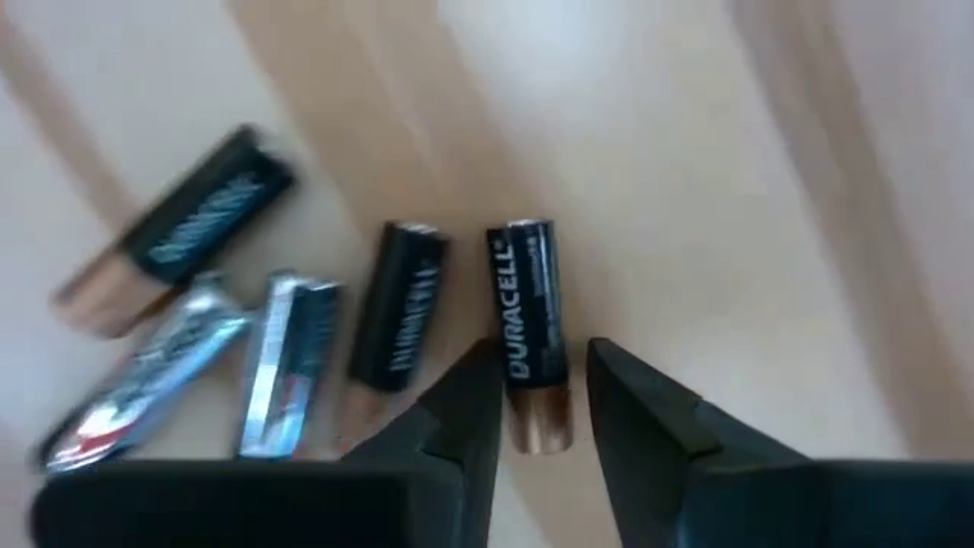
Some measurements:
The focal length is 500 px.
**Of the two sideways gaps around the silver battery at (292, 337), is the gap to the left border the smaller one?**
yes

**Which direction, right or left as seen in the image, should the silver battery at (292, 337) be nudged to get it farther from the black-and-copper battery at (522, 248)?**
left

